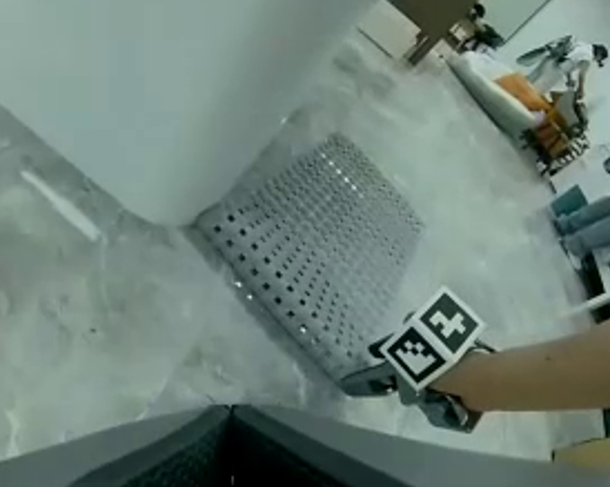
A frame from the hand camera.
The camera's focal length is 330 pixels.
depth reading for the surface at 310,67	333 mm.
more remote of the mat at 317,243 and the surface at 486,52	The surface at 486,52.
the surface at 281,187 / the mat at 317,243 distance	134 mm.
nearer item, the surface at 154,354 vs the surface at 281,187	The surface at 154,354.
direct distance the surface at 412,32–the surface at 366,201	1643 mm.
